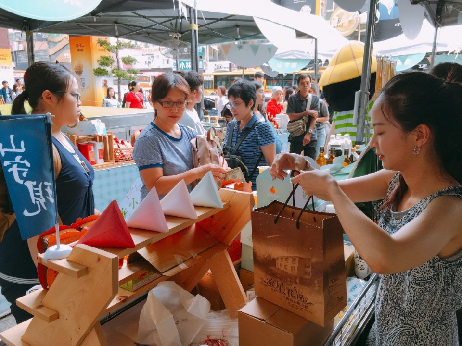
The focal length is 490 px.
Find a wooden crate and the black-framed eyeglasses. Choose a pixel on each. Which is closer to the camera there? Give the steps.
Wooden crate: pixel (97, 139), depth: about 350.8 cm
Black-framed eyeglasses: pixel (172, 103), depth: about 193.9 cm
Depths: 193.9 < 350.8
Closer: black-framed eyeglasses
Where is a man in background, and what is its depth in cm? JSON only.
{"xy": [193, 100], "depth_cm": 285.4}
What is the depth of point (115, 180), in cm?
351.3
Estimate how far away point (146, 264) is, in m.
1.320
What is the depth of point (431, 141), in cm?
120.2
